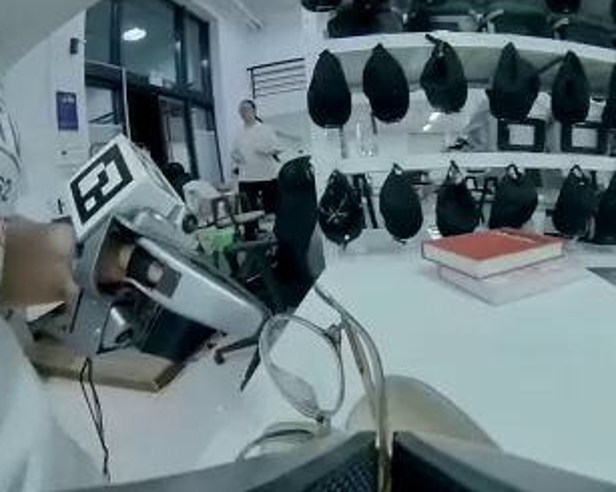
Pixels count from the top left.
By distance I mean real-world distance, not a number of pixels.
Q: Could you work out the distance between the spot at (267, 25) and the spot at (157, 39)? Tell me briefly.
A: Roughly 2.47 m in a straight line.
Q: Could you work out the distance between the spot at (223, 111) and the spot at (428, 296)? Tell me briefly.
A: Roughly 6.40 m in a straight line.
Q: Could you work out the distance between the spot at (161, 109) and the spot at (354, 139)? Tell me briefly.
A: Roughly 5.10 m in a straight line.
